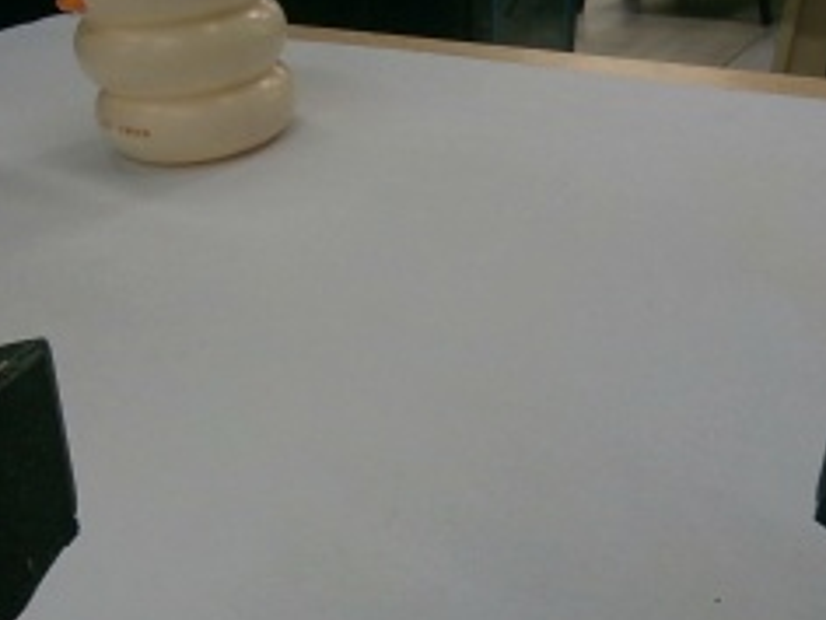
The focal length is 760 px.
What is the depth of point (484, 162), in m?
0.350
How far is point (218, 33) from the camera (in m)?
0.344
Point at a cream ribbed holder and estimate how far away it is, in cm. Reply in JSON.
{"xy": [176, 43], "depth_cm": 34.0}
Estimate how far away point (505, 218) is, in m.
0.303
